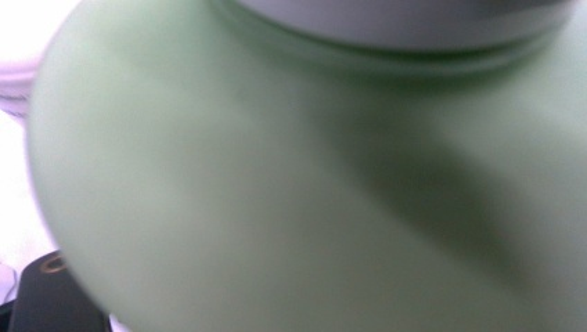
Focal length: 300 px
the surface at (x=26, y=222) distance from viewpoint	23 centimetres
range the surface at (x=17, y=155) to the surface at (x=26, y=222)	7 centimetres
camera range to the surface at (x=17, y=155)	26 centimetres
